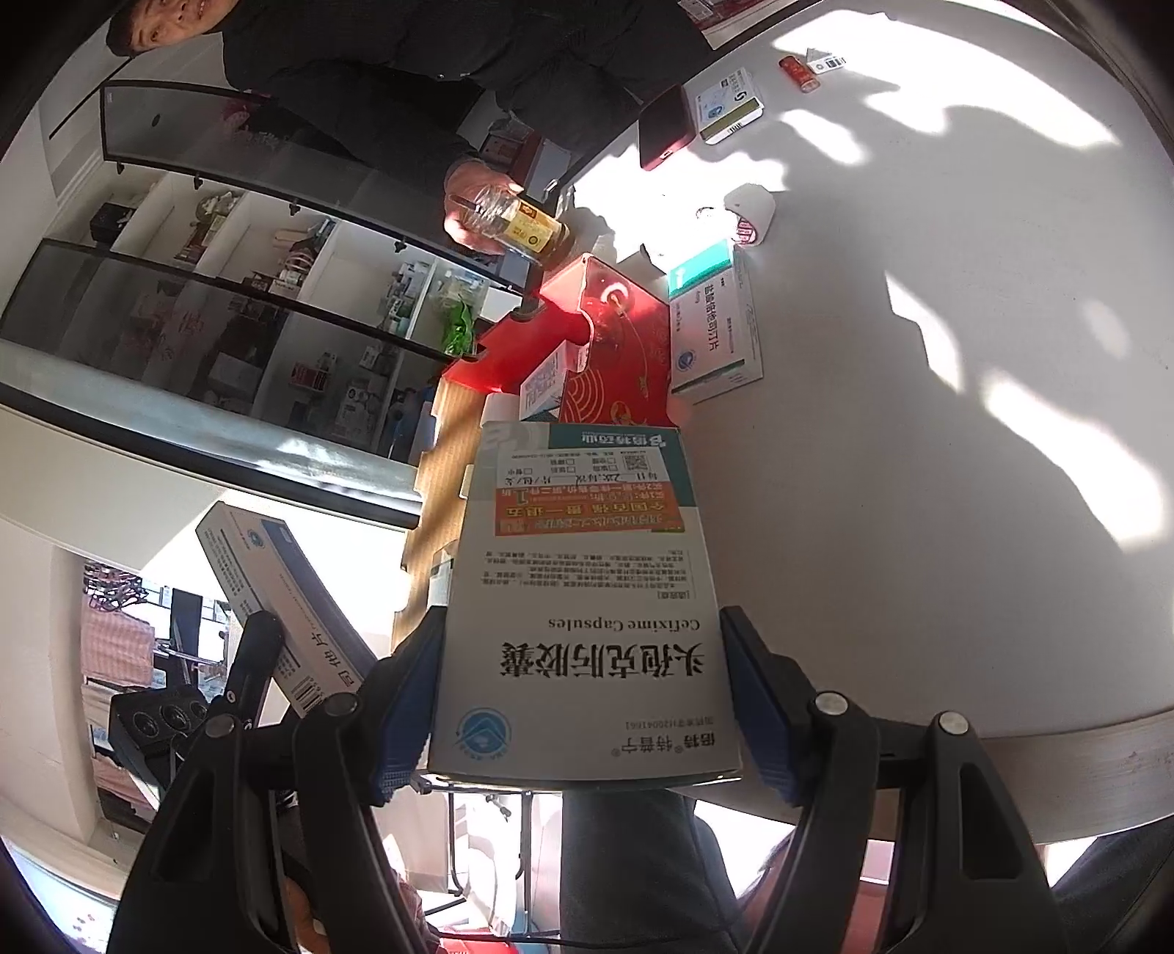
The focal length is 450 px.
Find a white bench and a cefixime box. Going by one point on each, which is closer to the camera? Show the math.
White bench: at (954, 441), depth ~ 14.1 cm
Cefixime box: at (580, 624), depth ~ 10.6 cm
Depths: 10.6 < 14.1
Closer: cefixime box
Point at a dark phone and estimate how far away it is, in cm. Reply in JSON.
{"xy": [665, 129], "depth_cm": 36.6}
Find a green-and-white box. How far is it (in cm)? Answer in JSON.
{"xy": [716, 331], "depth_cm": 24.8}
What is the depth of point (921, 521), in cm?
14.9
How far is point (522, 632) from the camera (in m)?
0.10
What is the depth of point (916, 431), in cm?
15.8
